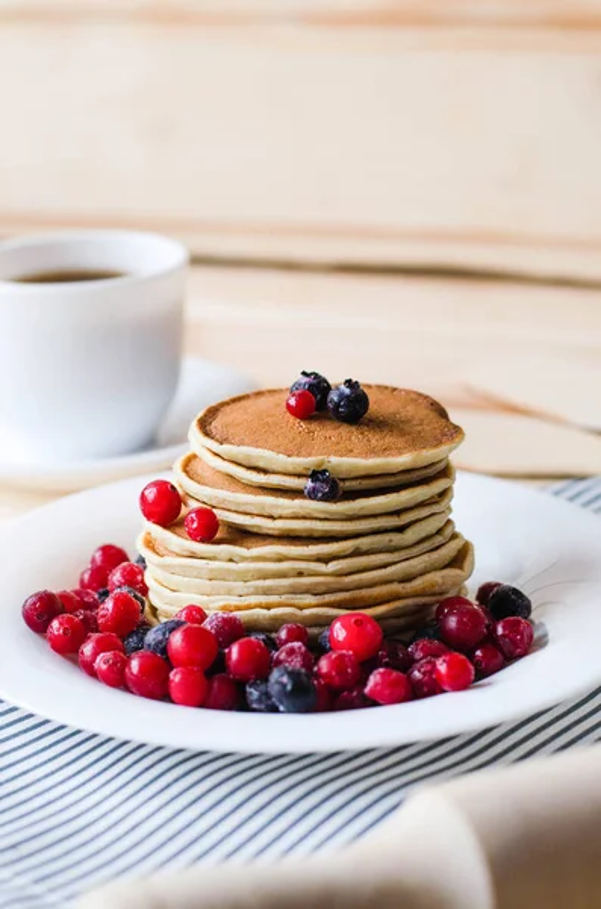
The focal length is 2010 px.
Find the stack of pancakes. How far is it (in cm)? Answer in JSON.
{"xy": [306, 534], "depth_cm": 65.1}
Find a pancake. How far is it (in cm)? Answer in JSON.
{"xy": [339, 599], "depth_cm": 65.1}
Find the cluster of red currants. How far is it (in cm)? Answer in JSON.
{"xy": [273, 659], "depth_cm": 62.6}
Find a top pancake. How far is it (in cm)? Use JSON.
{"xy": [327, 437], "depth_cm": 66.4}
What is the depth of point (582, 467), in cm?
83.7
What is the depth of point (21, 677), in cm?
61.5
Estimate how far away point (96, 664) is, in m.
0.632
